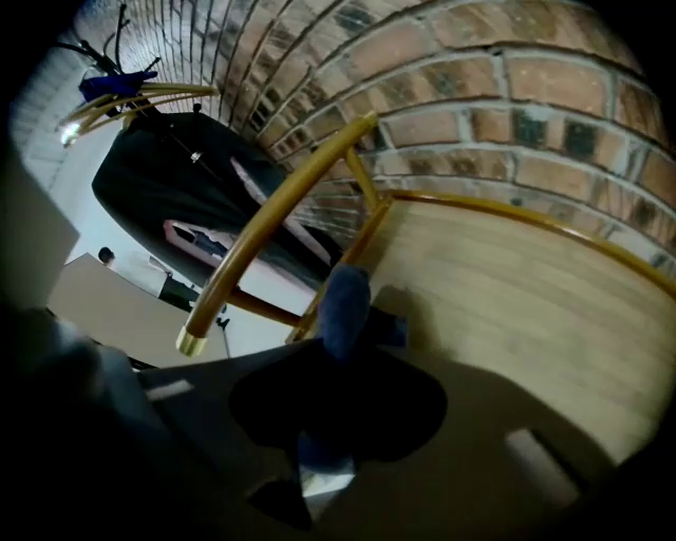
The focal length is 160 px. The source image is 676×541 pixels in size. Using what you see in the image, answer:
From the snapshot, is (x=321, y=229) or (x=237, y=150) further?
(x=321, y=229)

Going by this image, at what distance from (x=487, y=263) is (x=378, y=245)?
14.0cm

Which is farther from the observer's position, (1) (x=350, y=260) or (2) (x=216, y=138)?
(2) (x=216, y=138)

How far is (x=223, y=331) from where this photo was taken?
1.66 meters

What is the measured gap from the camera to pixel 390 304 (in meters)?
0.18

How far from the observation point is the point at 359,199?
0.45 metres

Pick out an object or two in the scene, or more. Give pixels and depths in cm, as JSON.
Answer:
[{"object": "blue cloth", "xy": [344, 302], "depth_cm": 10.6}, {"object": "golden rail", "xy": [285, 196], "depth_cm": 15.3}]

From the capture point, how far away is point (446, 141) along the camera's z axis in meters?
0.17

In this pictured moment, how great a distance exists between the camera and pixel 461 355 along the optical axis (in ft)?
0.38

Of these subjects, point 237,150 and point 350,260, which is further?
point 237,150

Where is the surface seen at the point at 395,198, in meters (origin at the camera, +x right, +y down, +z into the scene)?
(0.096, -0.116, 0.250)

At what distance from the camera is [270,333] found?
1.23 metres

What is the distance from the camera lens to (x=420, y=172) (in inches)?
9.81

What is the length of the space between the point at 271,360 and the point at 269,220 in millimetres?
129

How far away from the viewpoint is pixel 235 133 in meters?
0.42

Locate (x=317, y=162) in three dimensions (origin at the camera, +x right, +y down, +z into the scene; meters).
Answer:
(-0.024, -0.119, 0.162)

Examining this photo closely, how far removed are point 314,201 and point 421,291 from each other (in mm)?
601

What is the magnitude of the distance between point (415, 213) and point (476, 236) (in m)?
0.09
